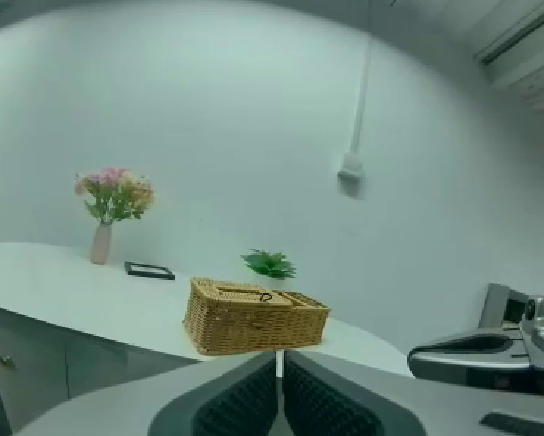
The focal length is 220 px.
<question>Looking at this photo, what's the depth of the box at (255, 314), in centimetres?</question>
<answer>About 37.6 centimetres</answer>
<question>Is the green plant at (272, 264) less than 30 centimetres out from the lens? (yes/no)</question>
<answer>No</answer>
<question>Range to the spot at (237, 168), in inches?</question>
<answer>About 35.6 inches</answer>
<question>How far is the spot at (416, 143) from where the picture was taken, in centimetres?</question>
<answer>About 99.6 centimetres</answer>
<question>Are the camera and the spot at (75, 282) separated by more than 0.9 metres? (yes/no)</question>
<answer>No</answer>
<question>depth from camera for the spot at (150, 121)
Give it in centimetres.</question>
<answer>About 90.3 centimetres</answer>
